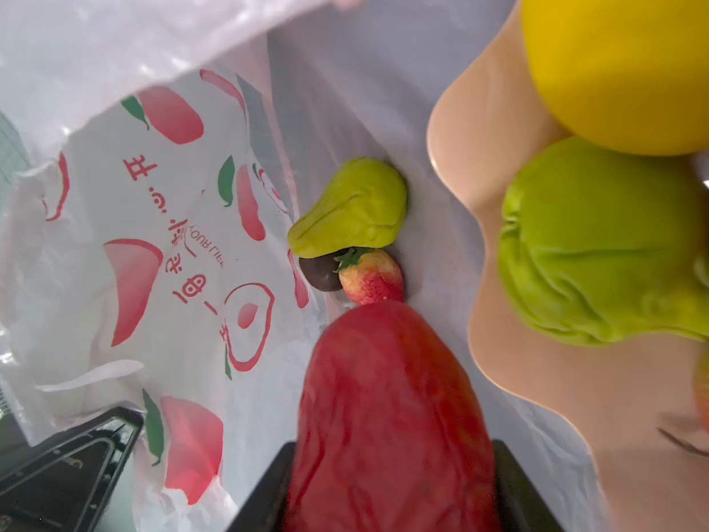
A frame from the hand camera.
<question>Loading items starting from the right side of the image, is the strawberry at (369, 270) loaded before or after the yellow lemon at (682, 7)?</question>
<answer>after</answer>
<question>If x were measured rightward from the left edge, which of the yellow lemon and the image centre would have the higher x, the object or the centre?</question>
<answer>the object</answer>
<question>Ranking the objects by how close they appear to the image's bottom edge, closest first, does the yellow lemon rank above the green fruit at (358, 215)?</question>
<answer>no</answer>
